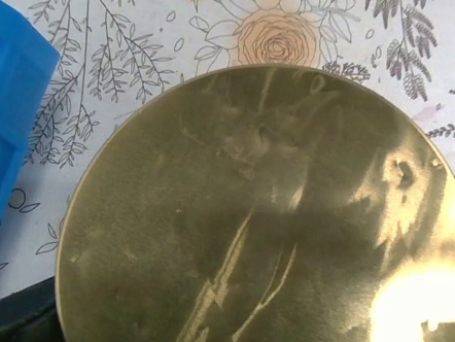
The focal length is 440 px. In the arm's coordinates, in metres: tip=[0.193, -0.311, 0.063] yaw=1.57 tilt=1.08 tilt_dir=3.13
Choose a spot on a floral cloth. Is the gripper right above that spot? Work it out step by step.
Floral cloth: at (158, 10)
Going straight down, the gripper lands at: (273, 245)
Error right in the picture: about -0.058 m
Error up in the picture: about 0.119 m
Picture right, in the arm's axes = (cos(yaw), sin(yaw)) = (cos(1.57), sin(1.57)) = (0.001, 1.000)
Picture up, in the arm's axes = (-sin(yaw), cos(yaw)) = (-1.000, 0.001)
Move = error right * picture right + error up * picture up = -0.058 * (0.001, 1.000) + 0.119 * (-1.000, 0.001) = (-0.119, -0.058) m
New position = tip + move = (0.193, -0.311) + (-0.119, -0.058) = (0.074, -0.369) m
Length of the move = sqrt((-0.119)^2 + (-0.058)^2) = 0.132 m
Lined up (within 0.02 m)? 0.132 >= 0.02, so no
